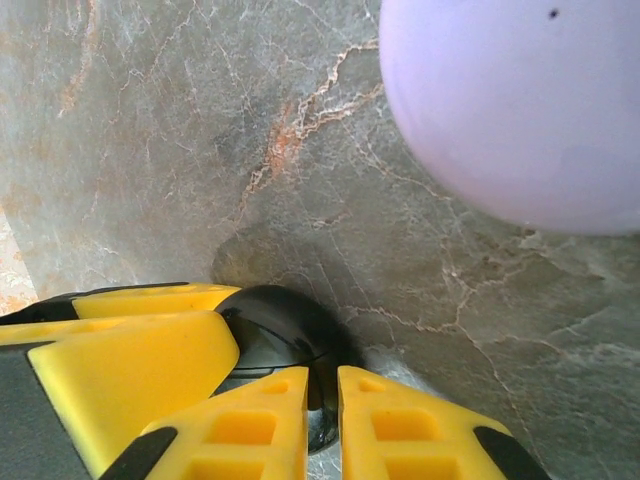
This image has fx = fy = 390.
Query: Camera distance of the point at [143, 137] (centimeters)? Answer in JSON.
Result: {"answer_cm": 15.3}
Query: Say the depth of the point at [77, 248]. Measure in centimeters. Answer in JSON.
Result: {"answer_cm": 28.4}
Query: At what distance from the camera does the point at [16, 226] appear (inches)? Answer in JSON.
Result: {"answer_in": 18.0}
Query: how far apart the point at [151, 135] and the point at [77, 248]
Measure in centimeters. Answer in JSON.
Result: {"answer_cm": 18.4}
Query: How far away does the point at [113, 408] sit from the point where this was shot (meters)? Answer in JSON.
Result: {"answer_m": 0.079}
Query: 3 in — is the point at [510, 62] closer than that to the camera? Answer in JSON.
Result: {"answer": true}
